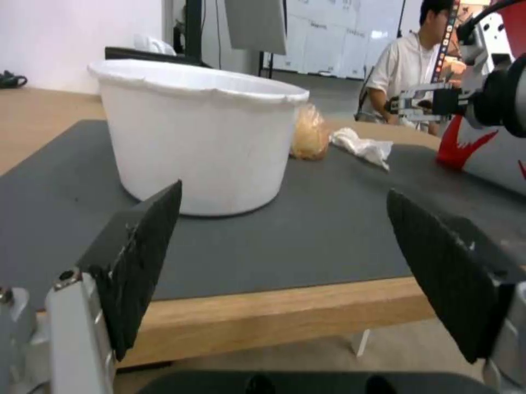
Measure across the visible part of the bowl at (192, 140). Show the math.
True span: about 17.7 cm
Edges: (108, 127), (288, 155)
Span in pixels = sqrt((288 - 108)^2 + (155 - 127)^2) = 182 px
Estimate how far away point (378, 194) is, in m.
0.371
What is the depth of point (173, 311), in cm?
17.7
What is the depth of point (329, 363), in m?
1.135
